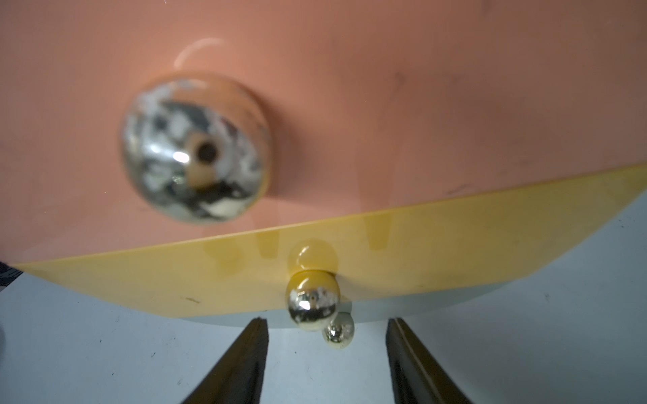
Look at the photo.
1. Ranking the surface at x=70, y=354 and the surface at x=295, y=365 by distance from the camera, which comes out farther?
the surface at x=70, y=354
2. Tell me the distance between the camera and the surface at x=83, y=302. I need it in millimeters.
274 mm
3. Depth to the surface at x=94, y=373, please. I need it in millimeters.
227 mm
